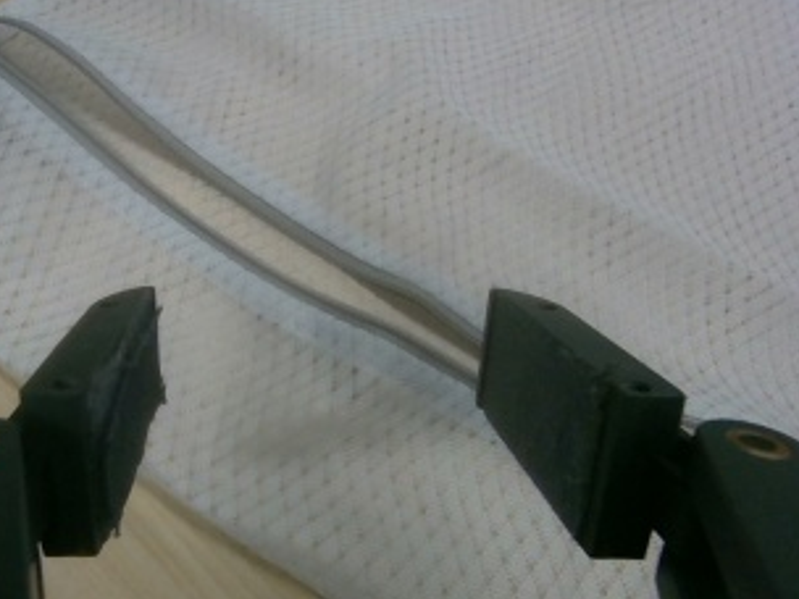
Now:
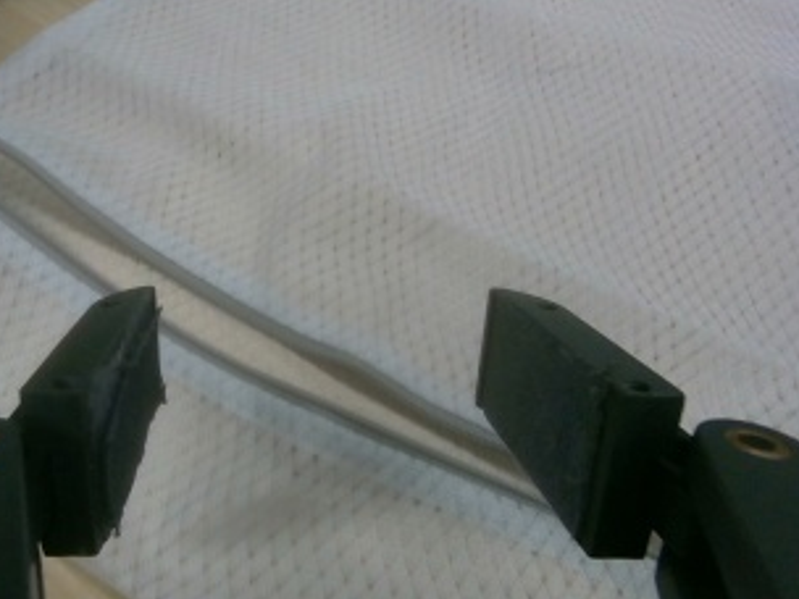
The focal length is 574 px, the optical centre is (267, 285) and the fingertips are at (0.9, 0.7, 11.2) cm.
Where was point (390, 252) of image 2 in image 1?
[456, 183]
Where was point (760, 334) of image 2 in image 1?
out of view
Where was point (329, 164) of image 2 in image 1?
[398, 88]
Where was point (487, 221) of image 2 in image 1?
[559, 159]
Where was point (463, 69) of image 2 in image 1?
out of view
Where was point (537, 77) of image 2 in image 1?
[621, 11]
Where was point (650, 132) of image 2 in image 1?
[740, 76]
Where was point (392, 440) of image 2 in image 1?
[454, 370]
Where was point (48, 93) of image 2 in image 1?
out of view
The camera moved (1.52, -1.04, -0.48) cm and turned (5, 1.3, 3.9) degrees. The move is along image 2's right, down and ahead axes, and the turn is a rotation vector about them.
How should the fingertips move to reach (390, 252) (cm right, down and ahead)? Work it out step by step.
Match in image 1: (456, 183)
Lens distortion: small
With the camera's turn undone = (456, 183) rotated by (-5, -1.3, -3.9) degrees = (434, 223)
Disparity in x = 434 - 390 = 44 px
Pixels from centre = 434 - 267 = 167 px
Depth = (focal length × move right - pixels from centre × move ahead) / disparity = (574 × 1.52 - 167 × (-0.48)) / 44 = (872.48 - (-80.16)) / 44 = 952.64 / 44 = 21.7 cm
Right of the camera = (x - centre x) × depth / focal length = (390 - 267) × 21.7 / 574 = 4.6 cm
Down from the camera = (y - centre y) × depth / focal length = (252 - 285) × 21.7 / 574 = -1.2 cm
From the fingertips = (right, down, depth) - fingertips = (4.6, -1.2, 21.7) - (0.9, 0.7, 11.2) = (3.7, -1.9, 10.5) cm
Between the fingers? no
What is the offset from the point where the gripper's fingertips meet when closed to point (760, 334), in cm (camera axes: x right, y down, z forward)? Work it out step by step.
Match in image 1: out of view, so can't triangulate
Depth ≈ 20.6 cm
Right of the camera ≈ 17.9 cm
Down from the camera ≈ 1.8 cm
From the fingertips = (right, down, depth) - fingertips = (17.9, 1.8, 20.6) - (0.9, 0.7, 11.2) = (17.0, 1.1, 9.4) cm
Between the fingers? no
